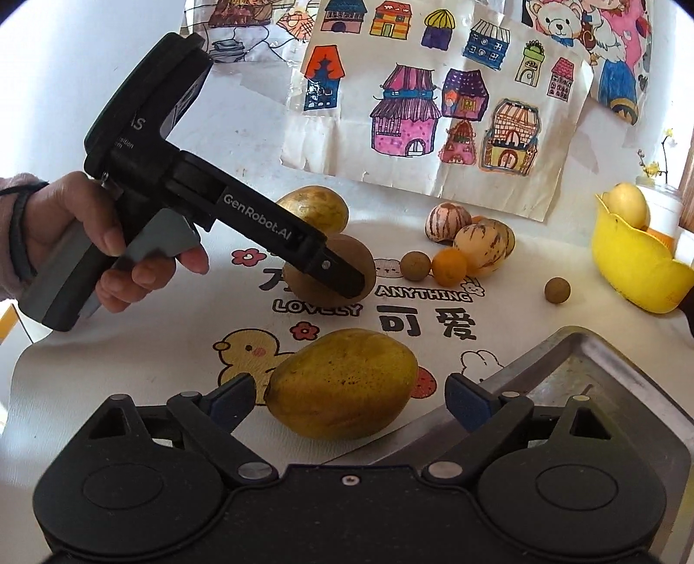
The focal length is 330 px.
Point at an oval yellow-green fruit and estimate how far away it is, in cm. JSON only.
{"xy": [345, 386], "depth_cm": 14.1}
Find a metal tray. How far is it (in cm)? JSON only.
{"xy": [574, 361], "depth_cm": 23.1}
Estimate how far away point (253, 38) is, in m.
0.260
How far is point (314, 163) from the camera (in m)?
0.342
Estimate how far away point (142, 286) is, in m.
0.163
